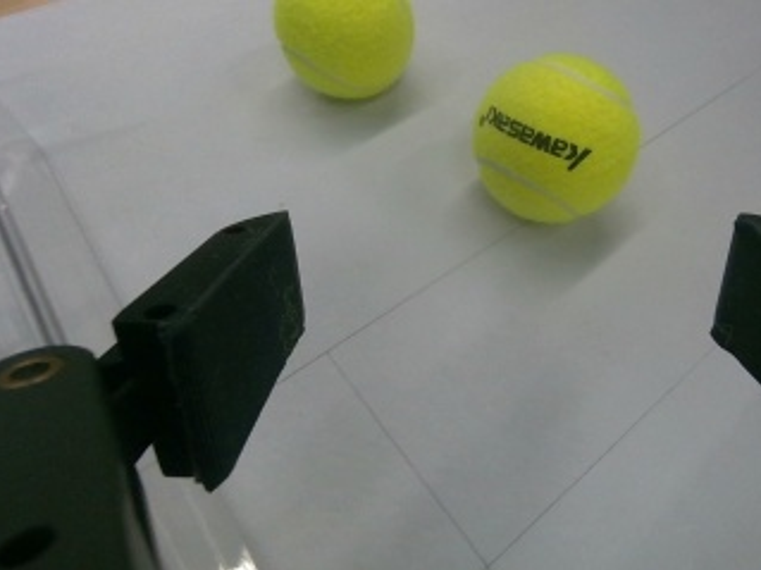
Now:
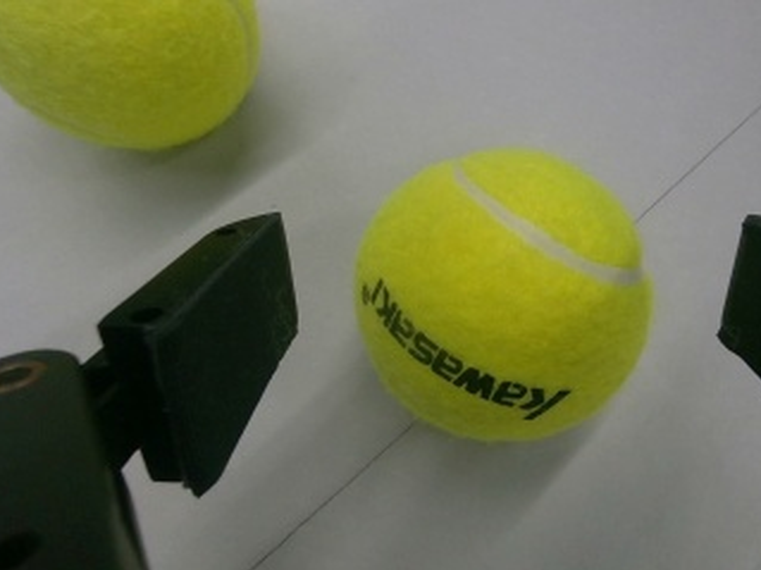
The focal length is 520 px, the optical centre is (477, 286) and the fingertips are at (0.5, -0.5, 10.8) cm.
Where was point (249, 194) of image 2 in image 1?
[397, 128]
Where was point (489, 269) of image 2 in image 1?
[548, 84]
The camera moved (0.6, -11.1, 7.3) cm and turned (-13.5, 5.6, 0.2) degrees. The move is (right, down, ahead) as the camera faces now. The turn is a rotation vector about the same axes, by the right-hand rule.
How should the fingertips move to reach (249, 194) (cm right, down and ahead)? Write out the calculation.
In image 1: (397, 128)
Lens distortion: small
With the camera's turn undone = (397, 128) rotated by (13.5, -5.6, -0.2) degrees = (331, -24)
Disparity in y = -24 - 194 = -218 px
Pixels from centre = -24 - 286 = -310 px
Depth = (focal length * move down - pixels from centre * move ahead) / disparity = (520 * (-11.1) - (-310) * 7.3) / (-218) = (-5772 - (-2263)) / (-218) = -3509 / (-218) = 16.1 cm
Right of the camera = (x - centre x) * depth / focal length = (249 - 477) * 16.1 / 520 = -7.1 cm
Down from the camera = (y - centre y) * depth / focal length = (194 - 286) * 16.1 / 520 = -2.8 cm
Offset = (right, down, depth) - fingertips = (-7.1, -2.8, 16.1) - (0.5, -0.5, 10.8) = (-7.6, -2.3, 5.3) cm
Between the fingers? no
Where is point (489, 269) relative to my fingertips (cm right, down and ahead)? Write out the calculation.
In image 1: (548, 84)
Lens distortion: small
With the camera's turn undone = (548, 84) rotated by (13.5, -5.6, -0.2) degrees = (501, -72)
Disparity in y = -72 - 269 = -341 px
Pixels from centre = -72 - 286 = -358 px
Depth = (focal length * move down - pixels from centre * move ahead) / disparity = (520 * (-11.1) - (-358) * 7.3) / (-341) = (-5772 - (-2613.4)) / (-341) = -3158.6 / (-341) = 9.3 cm
Right of the camera = (x - centre x) * depth / focal length = (489 - 477) * 9.3 / 520 = 0.2 cm
Down from the camera = (y - centre y) * depth / focal length = (269 - 286) * 9.3 / 520 = -0.3 cm
Offset = (right, down, depth) - fingertips = (0.2, -0.3, 9.3) - (0.5, -0.5, 10.8) = (-0.3, 0.2, -1.5) cm
Between the fingers? yes
